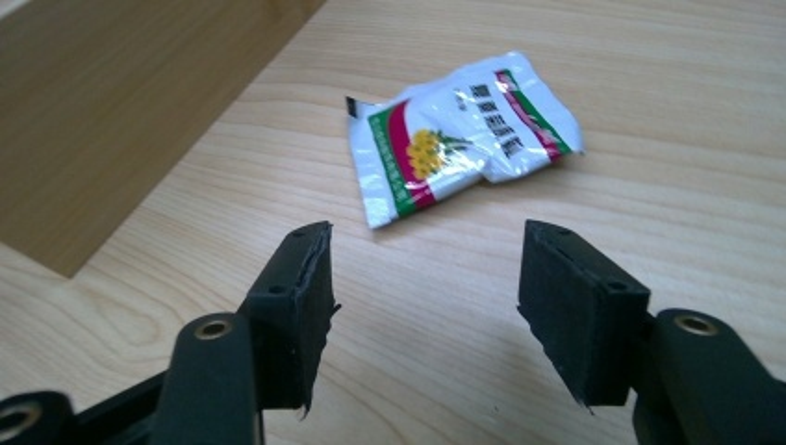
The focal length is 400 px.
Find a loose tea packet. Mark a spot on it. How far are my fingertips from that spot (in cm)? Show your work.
Where the fingertips would meet: pixel (424, 245), depth ~ 11.2 cm
Loose tea packet: pixel (458, 130), depth ~ 15.1 cm
Forward = object depth - fingertip depth = 15.1 - 11.2 = 3.9 cm
Right of the fingertips ~ 1.6 cm
Down from the fingertips ~ -4.1 cm
Distance = sqrt(forward**2 + right**2 + down**2) = sqrt(3.9**2 + 1.6**2 + (-4.1)**2) = 5.9 cm
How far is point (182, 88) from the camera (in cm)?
17.3
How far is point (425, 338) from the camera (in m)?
0.119
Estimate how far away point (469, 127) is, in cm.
15.3
